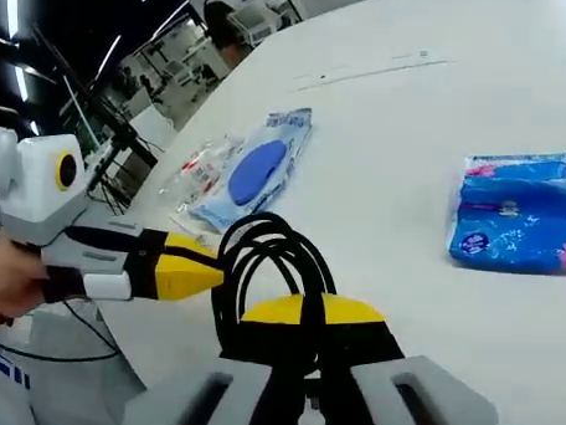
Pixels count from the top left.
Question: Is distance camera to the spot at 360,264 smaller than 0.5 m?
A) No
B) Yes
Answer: B)

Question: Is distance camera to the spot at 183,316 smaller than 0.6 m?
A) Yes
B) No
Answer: A)

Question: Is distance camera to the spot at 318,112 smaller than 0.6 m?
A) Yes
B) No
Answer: A)

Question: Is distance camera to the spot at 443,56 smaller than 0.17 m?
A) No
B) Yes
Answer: A)

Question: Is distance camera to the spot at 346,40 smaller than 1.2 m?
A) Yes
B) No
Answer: A)

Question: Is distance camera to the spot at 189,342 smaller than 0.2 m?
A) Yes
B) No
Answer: B)

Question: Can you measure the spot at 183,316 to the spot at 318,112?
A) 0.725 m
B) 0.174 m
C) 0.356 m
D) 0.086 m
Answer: C)

